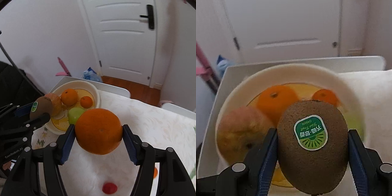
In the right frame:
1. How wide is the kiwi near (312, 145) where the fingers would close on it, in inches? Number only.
1.6
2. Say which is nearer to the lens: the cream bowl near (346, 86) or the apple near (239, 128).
apple
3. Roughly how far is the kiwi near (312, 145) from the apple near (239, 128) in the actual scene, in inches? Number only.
3.8
